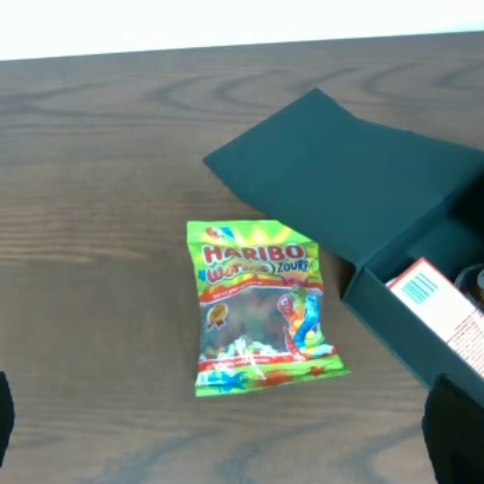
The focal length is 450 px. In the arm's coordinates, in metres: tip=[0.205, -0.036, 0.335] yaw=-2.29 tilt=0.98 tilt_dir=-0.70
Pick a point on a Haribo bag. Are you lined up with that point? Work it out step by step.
Haribo bag: at (264, 348)
Where the gripper would land if it went straight down: (220, 472)
Gap right in the picture: about 0.041 m
Gap up in the picture: about 0.101 m
Picture right, in the arm's axes = (cos(yaw), sin(yaw)) = (cos(-2.29), sin(-2.29)) = (-0.659, -0.752)
Picture up, in the arm's axes = (-sin(yaw), cos(yaw)) = (0.752, -0.659)
Move = gap right * picture right + gap up * picture up = 0.041 * (-0.659, -0.752) + 0.101 * (0.752, -0.659) = (0.049, -0.097) m
Target = tip + move = (0.205, -0.036) + (0.049, -0.097) = (0.254, -0.133) m
Length of the move = sqrt(0.049^2 + (-0.097)^2) = 0.109 m
Lined up (within 0.02 m)? 0.109 >= 0.02, so no
